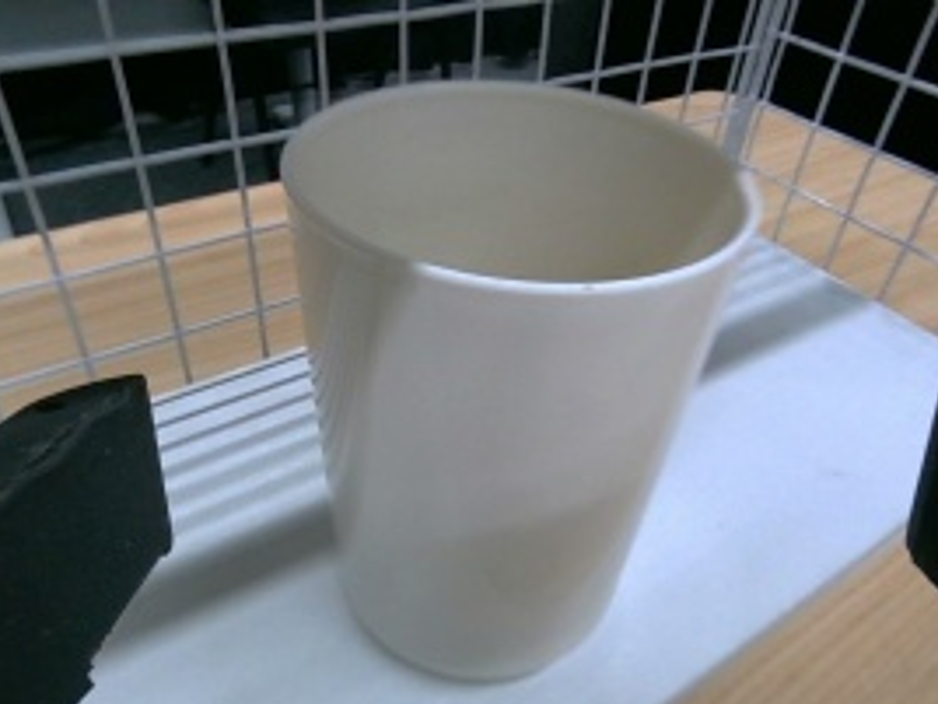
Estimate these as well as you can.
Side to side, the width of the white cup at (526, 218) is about 6.2 centimeters.
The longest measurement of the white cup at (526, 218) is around 11.3 centimeters.
